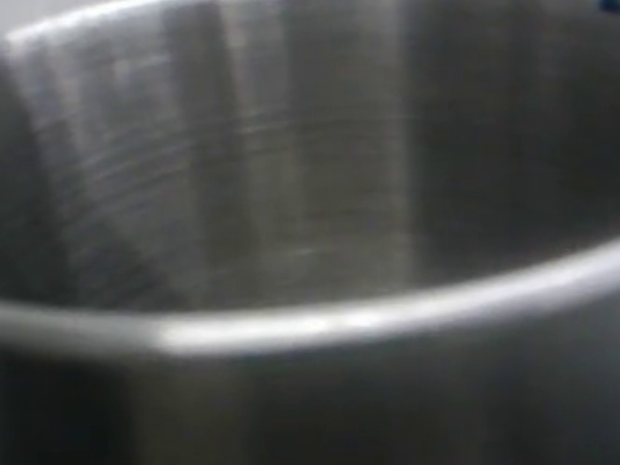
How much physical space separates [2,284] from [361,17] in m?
0.062

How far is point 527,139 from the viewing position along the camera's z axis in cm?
12.6

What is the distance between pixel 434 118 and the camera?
13.4 cm

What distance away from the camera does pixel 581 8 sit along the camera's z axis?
0.371ft

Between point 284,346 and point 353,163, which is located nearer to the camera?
point 284,346

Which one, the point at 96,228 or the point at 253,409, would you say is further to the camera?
the point at 96,228

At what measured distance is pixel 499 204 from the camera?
0.438ft

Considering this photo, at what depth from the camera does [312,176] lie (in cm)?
14.2

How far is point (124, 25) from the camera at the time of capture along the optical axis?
12.9 centimetres

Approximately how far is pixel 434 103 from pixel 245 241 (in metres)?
0.036

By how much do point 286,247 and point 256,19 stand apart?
0.035m

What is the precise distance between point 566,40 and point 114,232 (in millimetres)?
68

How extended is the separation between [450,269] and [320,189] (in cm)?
2.4

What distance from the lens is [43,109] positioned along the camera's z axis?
124mm

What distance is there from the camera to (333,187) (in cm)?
14.2

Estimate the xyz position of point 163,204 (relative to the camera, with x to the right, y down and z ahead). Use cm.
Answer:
(-2.2, -0.4, 13.7)

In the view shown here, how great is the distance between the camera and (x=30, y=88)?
0.122 metres

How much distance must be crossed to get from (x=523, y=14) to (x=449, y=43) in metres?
0.012

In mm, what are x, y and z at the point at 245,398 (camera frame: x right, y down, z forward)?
(-4, 11, 59)

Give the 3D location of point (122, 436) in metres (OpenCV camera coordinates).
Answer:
(-0.013, 0.014, 0.063)
